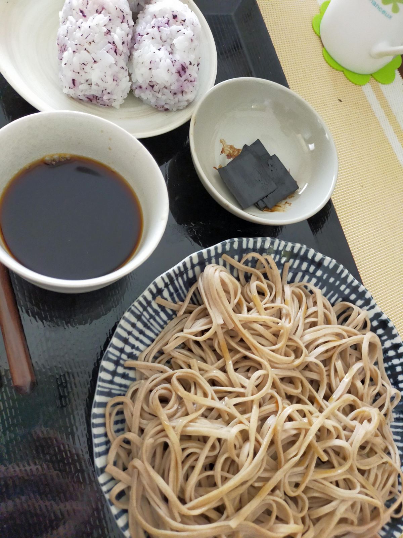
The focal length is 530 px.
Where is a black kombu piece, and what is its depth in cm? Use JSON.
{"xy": [257, 177], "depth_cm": 36.2}
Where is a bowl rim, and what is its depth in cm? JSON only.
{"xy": [225, 200], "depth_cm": 33.9}
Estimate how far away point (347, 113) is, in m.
0.449
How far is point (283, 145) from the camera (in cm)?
39.2
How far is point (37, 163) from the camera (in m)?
0.292
